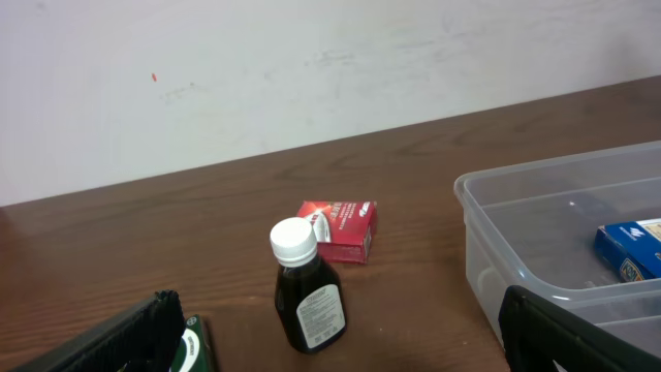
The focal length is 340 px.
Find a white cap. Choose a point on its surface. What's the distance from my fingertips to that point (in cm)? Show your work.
Where the fingertips would meet: pixel (329, 305), depth ≈ 9.5 cm
White cap: pixel (292, 234), depth ≈ 22.1 cm
Ahead = object depth − fingertip depth = 22.1 − 9.5 = 12.6 cm
Right of the fingertips ≈ -2.6 cm
Down from the fingertips ≈ -0.3 cm
Straight-line distance = √(ahead² + right² + down²) = √(12.6² + (-2.6)² + (-0.3)²) = 12.9 cm
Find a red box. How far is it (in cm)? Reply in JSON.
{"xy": [343, 220], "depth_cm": 35.0}
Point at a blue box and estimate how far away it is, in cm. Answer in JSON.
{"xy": [627, 241], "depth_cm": 26.7}
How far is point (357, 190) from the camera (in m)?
0.458
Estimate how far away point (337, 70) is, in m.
0.549
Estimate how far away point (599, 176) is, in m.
0.269
